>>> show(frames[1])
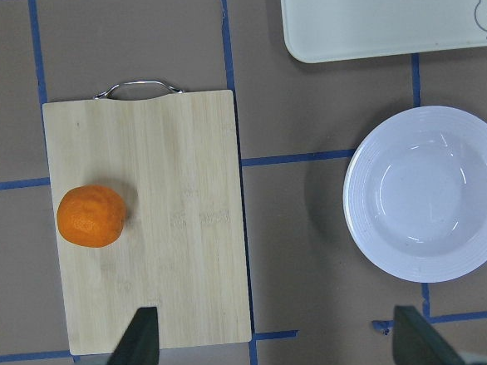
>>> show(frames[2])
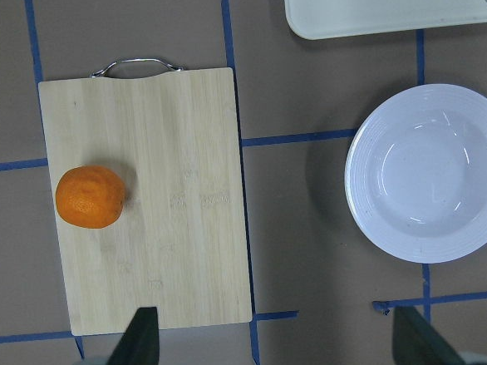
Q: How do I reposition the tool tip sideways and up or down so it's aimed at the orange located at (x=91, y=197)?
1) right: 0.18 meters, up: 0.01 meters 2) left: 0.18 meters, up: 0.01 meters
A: 2
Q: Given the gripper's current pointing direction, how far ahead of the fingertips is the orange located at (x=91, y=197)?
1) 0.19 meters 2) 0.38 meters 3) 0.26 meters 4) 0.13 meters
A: 3
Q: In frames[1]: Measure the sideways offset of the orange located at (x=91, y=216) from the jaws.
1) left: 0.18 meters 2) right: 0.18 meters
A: 1
